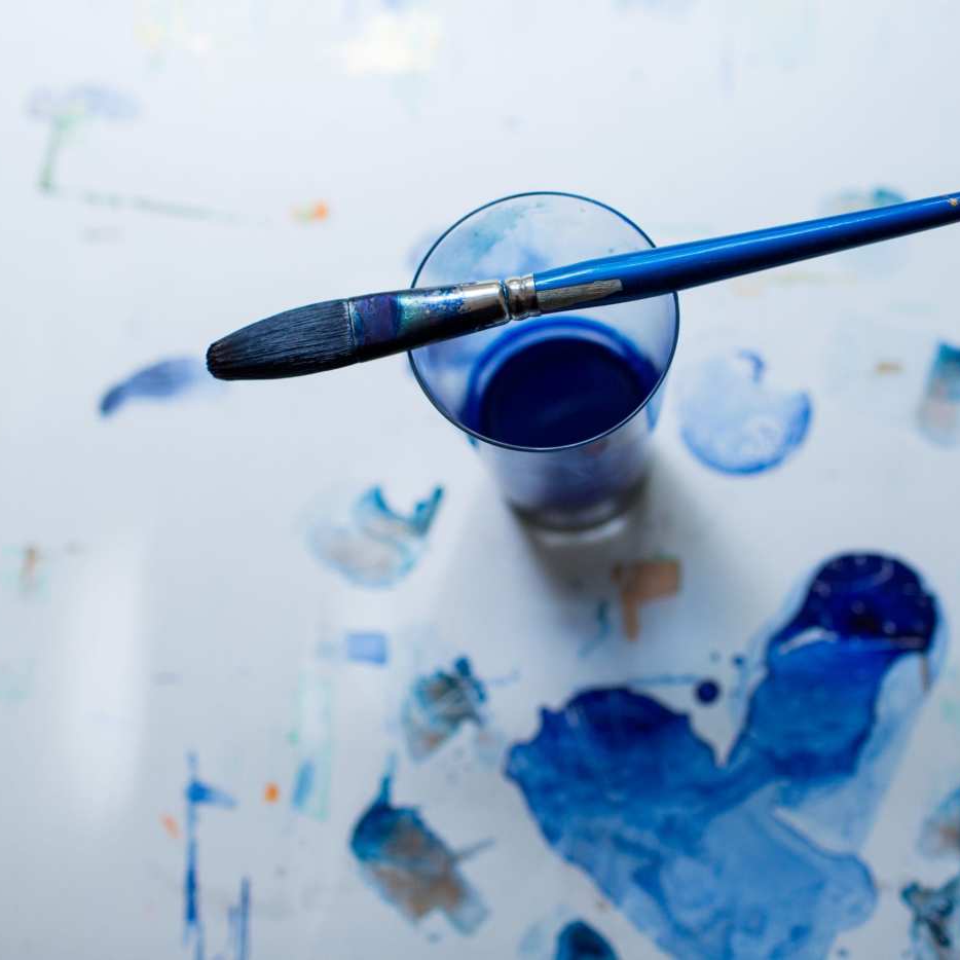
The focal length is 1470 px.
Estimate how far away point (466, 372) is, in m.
0.44
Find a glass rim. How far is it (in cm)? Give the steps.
Location: (592, 438)
Edges: (538, 452), (557, 190)
Span in the image = √((557 − 538)² + (452 − 190)²) = 263 px
True span ≈ 7.2 cm
Depth = focal length × true span ÷ span in the image = 1470 × 7.2 ÷ 263 = 40.2 cm
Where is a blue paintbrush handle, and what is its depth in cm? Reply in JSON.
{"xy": [809, 236], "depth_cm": 36.3}
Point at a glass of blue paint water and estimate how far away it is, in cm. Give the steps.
Location: (550, 363)
Edges: (516, 196), (585, 527)
Span in the image = √((585 − 516)² + (527 − 196)²) = 338 px
True span ≈ 10.2 cm
Depth = focal length × true span ÷ span in the image = 1470 × 10.2 ÷ 338 = 44.4 cm
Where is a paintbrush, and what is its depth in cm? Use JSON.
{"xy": [611, 280], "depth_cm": 36.4}
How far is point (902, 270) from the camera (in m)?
0.49
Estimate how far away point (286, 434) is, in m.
0.49
